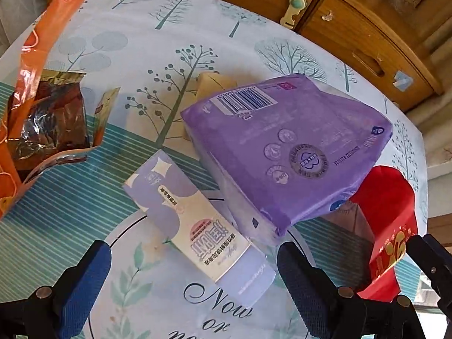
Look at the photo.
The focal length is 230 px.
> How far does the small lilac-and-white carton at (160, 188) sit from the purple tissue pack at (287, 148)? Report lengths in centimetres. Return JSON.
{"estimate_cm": 7.6}
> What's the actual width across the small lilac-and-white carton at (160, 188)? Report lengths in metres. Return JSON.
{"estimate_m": 0.033}
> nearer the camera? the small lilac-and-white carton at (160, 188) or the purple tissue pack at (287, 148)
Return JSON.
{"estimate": "purple tissue pack"}
